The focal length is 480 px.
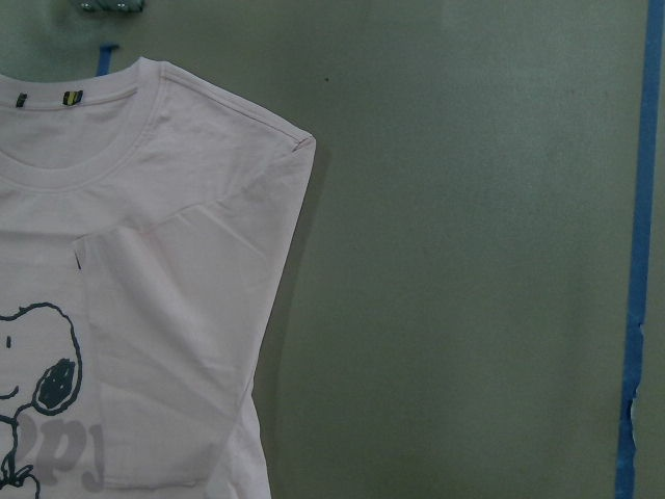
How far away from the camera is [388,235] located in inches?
12.75

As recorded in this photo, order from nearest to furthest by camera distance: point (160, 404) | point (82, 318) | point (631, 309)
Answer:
point (631, 309), point (160, 404), point (82, 318)

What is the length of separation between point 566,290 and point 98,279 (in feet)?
1.05

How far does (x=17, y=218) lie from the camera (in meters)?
0.38

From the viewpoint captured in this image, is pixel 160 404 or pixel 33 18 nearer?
pixel 160 404

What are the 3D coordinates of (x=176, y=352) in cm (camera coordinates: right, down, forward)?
(-10.8, 7.2, 33.0)

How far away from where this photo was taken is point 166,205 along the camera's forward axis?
35.4cm

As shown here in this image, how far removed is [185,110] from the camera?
36.7 cm

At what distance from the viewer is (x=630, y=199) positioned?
302 millimetres

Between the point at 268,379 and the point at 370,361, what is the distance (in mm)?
69

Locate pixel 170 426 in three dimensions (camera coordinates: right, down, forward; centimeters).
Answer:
(-10.9, 11.9, 32.1)

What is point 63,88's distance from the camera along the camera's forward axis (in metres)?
0.39

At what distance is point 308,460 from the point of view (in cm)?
30.6

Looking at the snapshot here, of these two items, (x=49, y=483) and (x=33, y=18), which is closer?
(x=49, y=483)

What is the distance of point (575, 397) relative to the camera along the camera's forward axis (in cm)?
28.6

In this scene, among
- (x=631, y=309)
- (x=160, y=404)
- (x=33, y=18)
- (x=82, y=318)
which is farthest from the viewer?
(x=33, y=18)

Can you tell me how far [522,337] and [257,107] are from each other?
0.24 m

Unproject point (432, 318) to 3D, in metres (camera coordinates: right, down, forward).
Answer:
(0.064, 0.045, 0.309)

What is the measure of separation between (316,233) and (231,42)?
0.17 metres

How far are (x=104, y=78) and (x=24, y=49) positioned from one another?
0.287 feet

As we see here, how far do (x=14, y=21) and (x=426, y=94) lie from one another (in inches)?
14.22

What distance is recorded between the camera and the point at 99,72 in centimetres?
38.8

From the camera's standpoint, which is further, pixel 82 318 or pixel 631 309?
pixel 82 318
